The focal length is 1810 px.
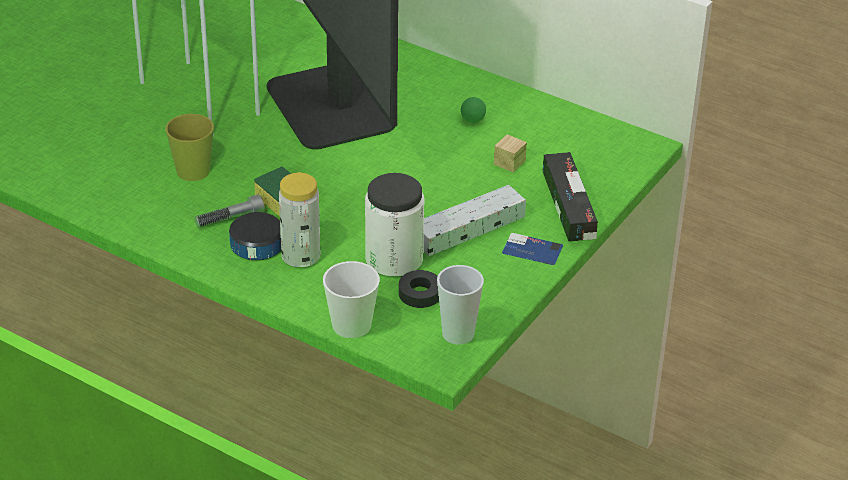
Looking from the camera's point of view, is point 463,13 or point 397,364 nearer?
point 397,364

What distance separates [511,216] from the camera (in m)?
2.88

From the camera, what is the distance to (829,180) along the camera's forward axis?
420.0 cm

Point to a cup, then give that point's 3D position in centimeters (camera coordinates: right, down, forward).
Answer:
[351,297], at (-10.4, 8.3, 260.8)

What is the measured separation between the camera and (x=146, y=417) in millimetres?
2397

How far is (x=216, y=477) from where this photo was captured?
2382mm

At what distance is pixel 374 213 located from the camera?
271.2 centimetres

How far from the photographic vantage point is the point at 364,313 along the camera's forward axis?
2641mm

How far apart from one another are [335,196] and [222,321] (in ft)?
3.05

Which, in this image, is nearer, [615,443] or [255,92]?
[255,92]

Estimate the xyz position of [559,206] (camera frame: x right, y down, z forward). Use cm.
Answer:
(21.7, -5.4, 289.3)

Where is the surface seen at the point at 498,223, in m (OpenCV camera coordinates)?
(0.118, -0.026, 2.872)

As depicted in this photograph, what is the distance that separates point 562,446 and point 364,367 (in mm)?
963

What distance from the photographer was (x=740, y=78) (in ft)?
14.83

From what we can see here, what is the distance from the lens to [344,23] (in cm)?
292.8

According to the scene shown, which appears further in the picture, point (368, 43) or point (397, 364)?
point (368, 43)

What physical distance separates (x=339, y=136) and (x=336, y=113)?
67mm

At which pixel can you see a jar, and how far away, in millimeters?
[299,220], 2729 millimeters

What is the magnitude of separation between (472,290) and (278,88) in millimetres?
682
